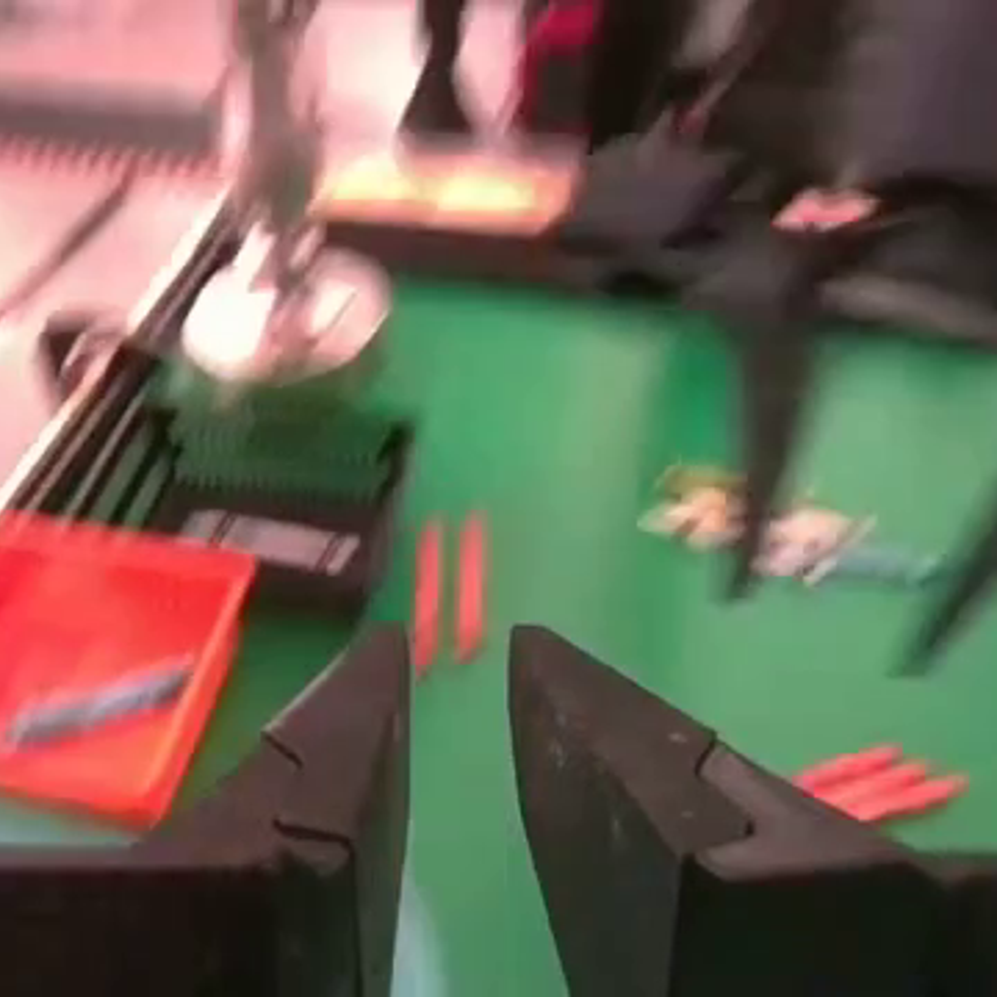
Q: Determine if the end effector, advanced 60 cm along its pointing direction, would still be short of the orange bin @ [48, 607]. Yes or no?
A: no
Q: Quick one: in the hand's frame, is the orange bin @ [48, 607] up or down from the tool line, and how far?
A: down by 14.2 cm
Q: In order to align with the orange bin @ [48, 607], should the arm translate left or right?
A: left
